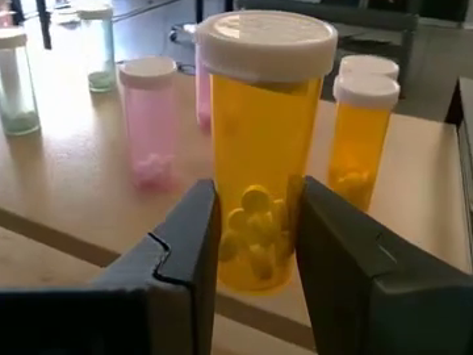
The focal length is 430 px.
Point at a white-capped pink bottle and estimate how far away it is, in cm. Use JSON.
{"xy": [147, 74], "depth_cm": 18.7}
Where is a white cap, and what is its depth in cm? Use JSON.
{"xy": [262, 45], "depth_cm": 7.6}
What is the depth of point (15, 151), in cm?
24.4
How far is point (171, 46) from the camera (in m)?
3.737
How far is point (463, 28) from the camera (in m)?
4.537
